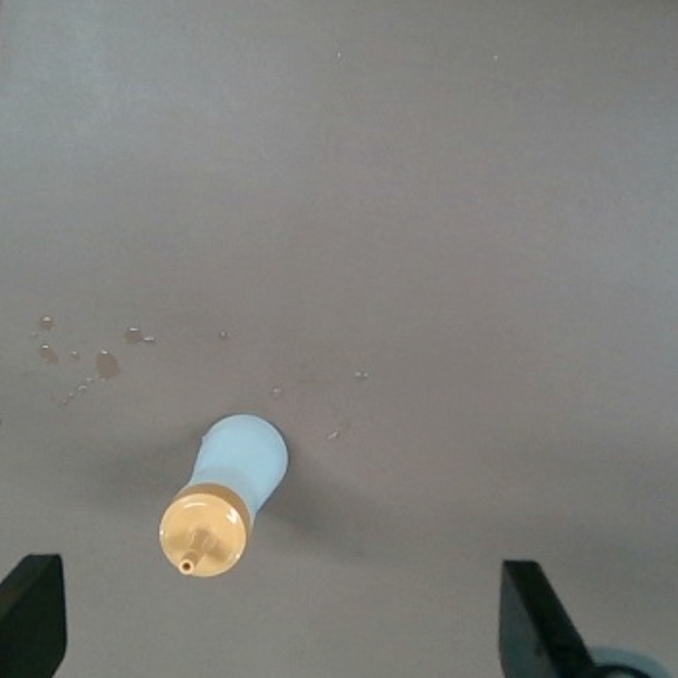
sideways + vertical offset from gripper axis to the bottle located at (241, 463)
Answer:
2.1 inches left, 3.6 inches down
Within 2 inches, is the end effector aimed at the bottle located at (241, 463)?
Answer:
no
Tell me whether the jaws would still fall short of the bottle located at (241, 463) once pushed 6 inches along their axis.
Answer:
yes
